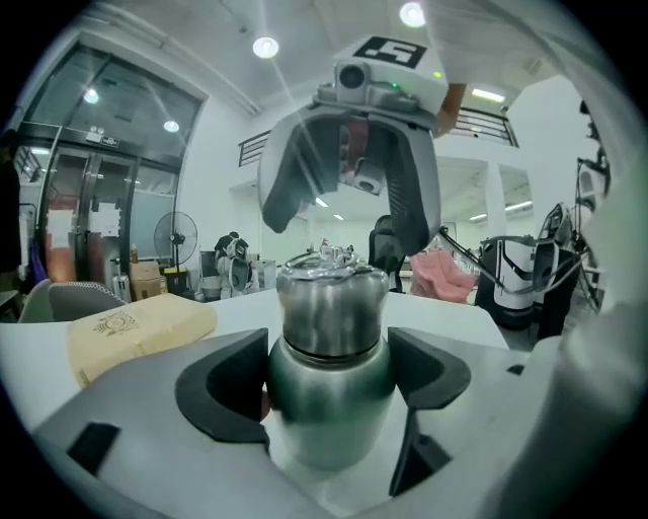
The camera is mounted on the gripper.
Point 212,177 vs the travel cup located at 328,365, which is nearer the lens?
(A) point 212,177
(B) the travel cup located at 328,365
B
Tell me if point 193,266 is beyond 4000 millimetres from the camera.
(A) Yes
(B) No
B
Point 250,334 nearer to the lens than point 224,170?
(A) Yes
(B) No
A
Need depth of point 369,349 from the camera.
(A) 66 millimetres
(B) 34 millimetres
A
